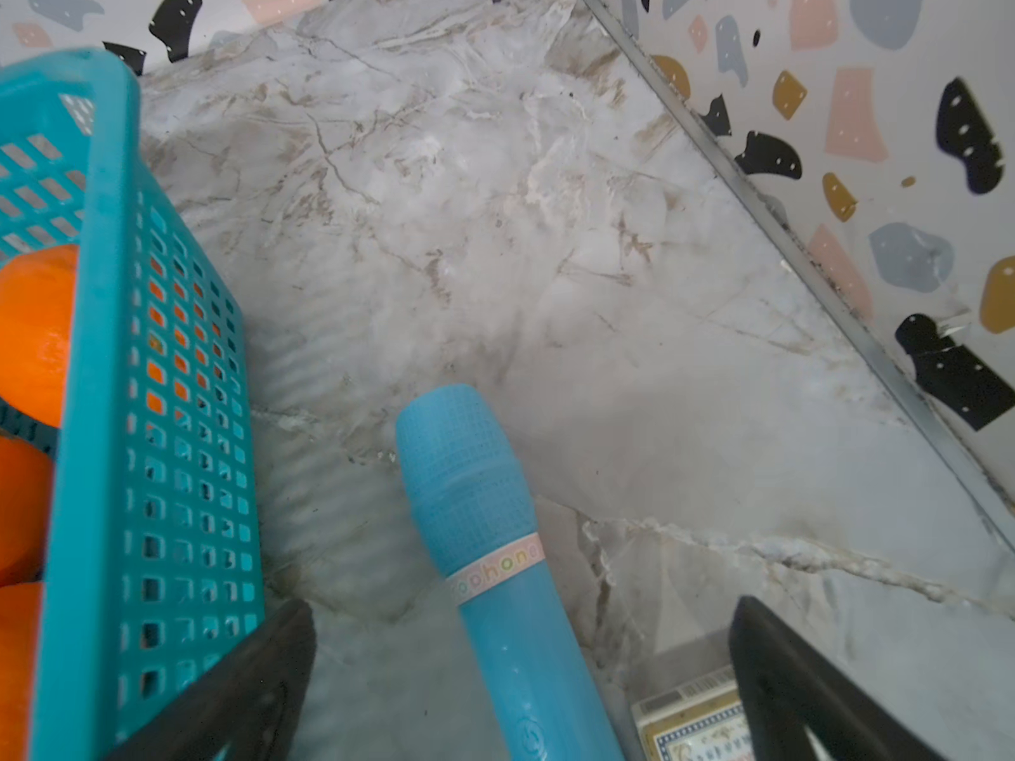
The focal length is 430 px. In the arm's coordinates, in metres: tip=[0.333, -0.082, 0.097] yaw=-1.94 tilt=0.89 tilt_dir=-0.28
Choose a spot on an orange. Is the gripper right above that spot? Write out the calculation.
Orange: pixel (21, 312)
Going straight down, the gripper lands at: (541, 610)
Gap right in the picture ≈ -0.180 m
Gap up in the picture ≈ 0.089 m
Picture right, in the arm's axes = (cos(yaw), sin(yaw)) = (cos(-1.94), sin(-1.94)) = (-0.361, -0.933)
Picture up, in the arm's axes = (-sin(yaw), cos(yaw)) = (0.933, -0.361)
Move = gap right · picture right + gap up · picture up = -0.180 · (-0.361, -0.933) + 0.089 · (0.933, -0.361) = (0.148, 0.136) m
Goal = tip + move = (0.333, -0.082) + (0.148, 0.136) = (0.481, 0.054) m
Length of the move = √(0.148² + 0.136²) = 0.201 m
Lined up (within 0.02 m)? 0.201 ≥ 0.02, so no
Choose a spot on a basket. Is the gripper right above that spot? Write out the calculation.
Basket: pixel (34, 172)
Going straight down, the gripper lands at: (541, 610)
Gap right in the picture ≈ -0.196 m
Gap up in the picture ≈ 0.146 m
Picture right, in the arm's axes = (cos(yaw), sin(yaw)) = (cos(-1.94), sin(-1.94)) = (-0.361, -0.933)
Picture up, in the arm's axes = (-sin(yaw), cos(yaw)) = (0.933, -0.361)
Move = gap right · picture right + gap up · picture up = -0.196 · (-0.361, -0.933) + 0.146 · (0.933, -0.361) = (0.207, 0.130) m
Goal = tip + move = (0.333, -0.082) + (0.207, 0.130) = (0.540, 0.048) m
Length of the move = √(0.207² + 0.130²) = 0.244 m
Lined up (within 0.02 m)? 0.244 ≥ 0.02, so no
